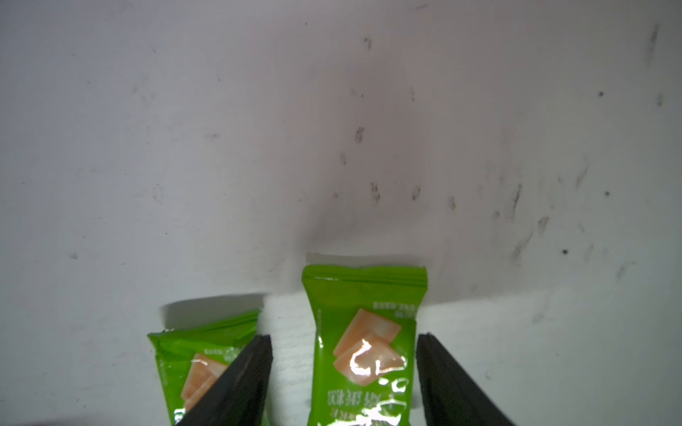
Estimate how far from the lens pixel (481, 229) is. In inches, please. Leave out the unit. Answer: 4.1
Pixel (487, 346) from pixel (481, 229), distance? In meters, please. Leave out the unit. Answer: 0.052
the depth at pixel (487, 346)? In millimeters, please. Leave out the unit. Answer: 110
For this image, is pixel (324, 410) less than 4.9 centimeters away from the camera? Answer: No
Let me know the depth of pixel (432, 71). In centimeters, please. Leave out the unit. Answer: 9.8
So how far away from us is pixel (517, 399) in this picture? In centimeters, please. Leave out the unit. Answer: 11.2
